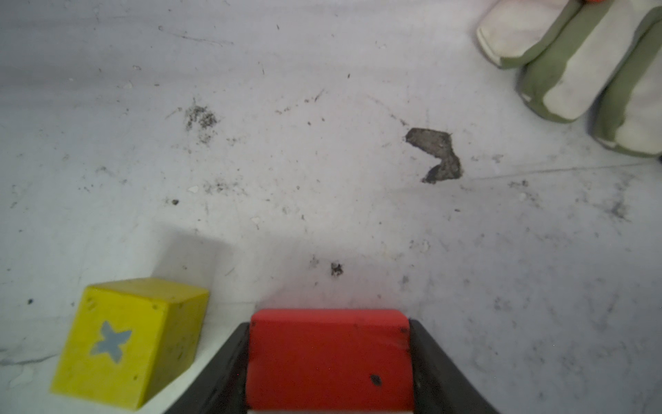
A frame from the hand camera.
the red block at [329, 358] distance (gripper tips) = 1.2 cm.
